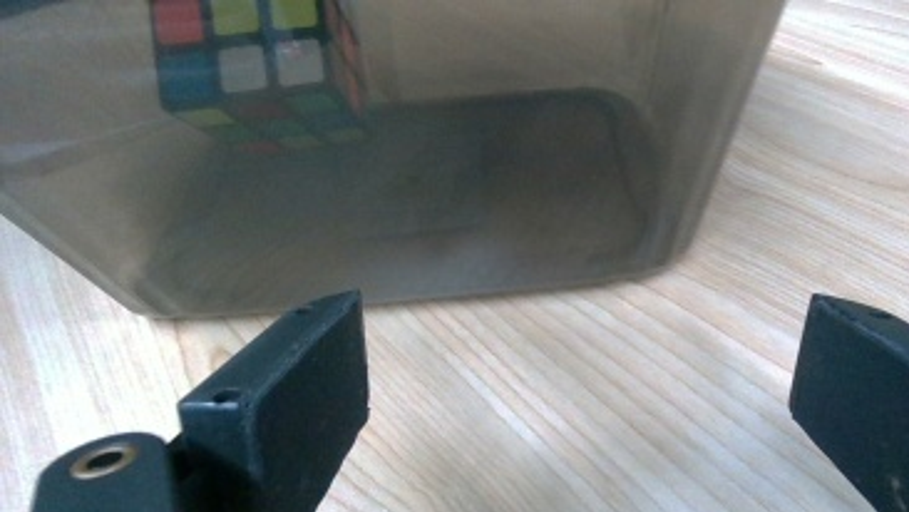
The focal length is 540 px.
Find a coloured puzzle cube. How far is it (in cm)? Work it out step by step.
Pixel: (257, 55)
Edge pixels: (157, 77), (361, 77)
Span in the image = 361 - 157 = 204 px
Physical span ≈ 4.0 cm
Depth = focal length · physical span / span in the image = 540 · 4.0 / 204 = 10.6 cm
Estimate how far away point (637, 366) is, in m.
0.157
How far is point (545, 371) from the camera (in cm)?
15.8
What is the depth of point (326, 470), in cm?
8.1
